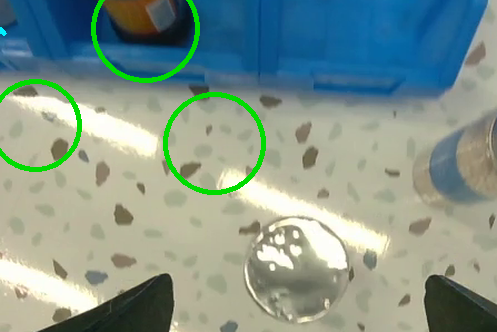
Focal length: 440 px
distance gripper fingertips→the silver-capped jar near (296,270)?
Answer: approximately 8 centimetres
